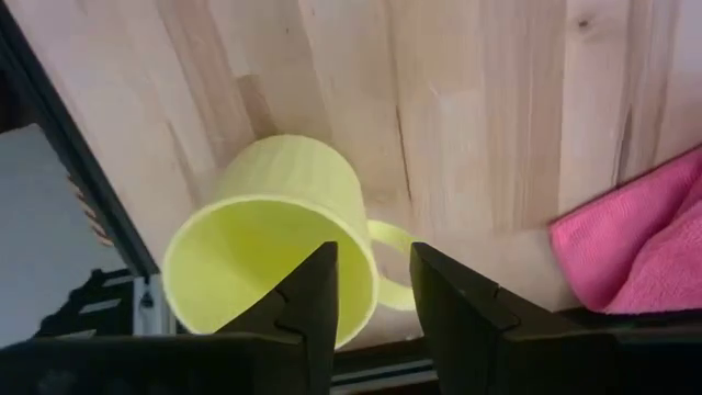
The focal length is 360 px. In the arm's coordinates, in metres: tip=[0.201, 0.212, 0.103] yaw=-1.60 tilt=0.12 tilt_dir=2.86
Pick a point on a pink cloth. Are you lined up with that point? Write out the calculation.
Pink cloth: pixel (636, 247)
Going straight down, the gripper lands at: (375, 139)
Offset right in the image ≈ 0.183 m
Offset up in the image ≈ -0.075 m
Image right, in the arm's axes = (cos(yaw), sin(yaw)) = (cos(-1.60), sin(-1.60)) = (-0.029, -1.000)
Image up, in the arm's axes = (-sin(yaw), cos(yaw)) = (1.000, -0.029)
Move = offset right × image right + offset up × image up = 0.183 × (-0.029, -1.000) + (-0.075) × (1.000, -0.029) = (-0.080, -0.181) m
New position = tip + move = (0.201, 0.212) + (-0.080, -0.181) = (0.121, 0.031) m
Length of the move = √((-0.080)² + (-0.181)²) = 0.198 m
Lined up (within 0.02 m)? 0.198 ≥ 0.02, so no
